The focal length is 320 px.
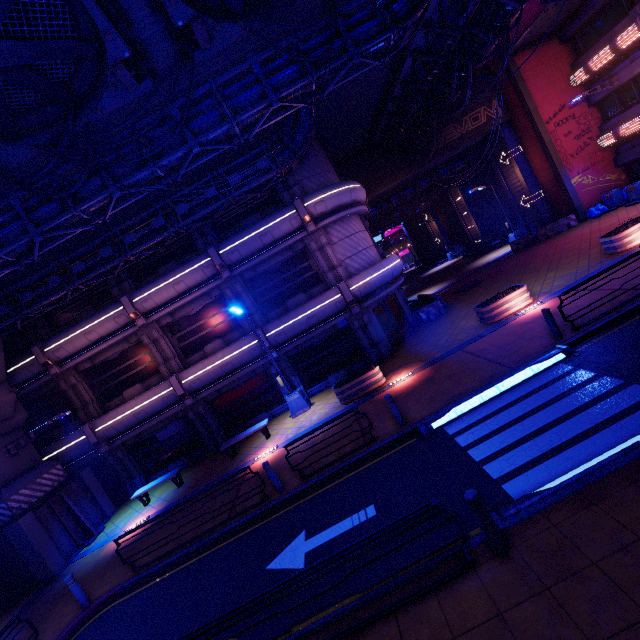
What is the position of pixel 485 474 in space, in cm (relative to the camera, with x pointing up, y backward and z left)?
(-328, -680, -352)

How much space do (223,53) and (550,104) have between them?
23969 millimetres

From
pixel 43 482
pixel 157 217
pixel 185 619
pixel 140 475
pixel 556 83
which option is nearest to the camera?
pixel 185 619

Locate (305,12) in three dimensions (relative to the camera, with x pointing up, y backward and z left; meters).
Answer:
(9.60, -9.99, 0.45)

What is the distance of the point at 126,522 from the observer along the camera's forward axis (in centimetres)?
1447

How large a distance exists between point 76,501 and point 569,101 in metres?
38.3

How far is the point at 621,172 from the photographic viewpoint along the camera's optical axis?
2297 cm

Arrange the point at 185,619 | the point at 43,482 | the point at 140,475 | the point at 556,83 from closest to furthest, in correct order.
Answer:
the point at 185,619 < the point at 43,482 < the point at 140,475 < the point at 556,83

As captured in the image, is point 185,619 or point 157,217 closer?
point 185,619

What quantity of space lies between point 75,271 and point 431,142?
2447cm

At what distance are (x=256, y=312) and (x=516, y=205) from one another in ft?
79.9

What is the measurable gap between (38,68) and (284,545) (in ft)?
40.3

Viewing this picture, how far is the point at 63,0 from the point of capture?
20.1ft

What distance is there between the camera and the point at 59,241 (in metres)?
9.73

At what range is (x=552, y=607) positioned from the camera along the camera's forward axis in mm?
4047

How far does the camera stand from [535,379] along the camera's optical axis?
8984 millimetres

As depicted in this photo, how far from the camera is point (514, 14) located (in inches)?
485

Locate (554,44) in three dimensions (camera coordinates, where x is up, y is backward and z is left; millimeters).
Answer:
(19075, -22156, -16236)

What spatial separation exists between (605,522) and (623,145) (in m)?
28.8

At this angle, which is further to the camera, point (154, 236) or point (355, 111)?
point (355, 111)

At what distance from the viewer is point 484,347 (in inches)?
478

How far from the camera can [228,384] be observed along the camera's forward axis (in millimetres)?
17453

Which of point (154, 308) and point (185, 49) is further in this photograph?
point (154, 308)
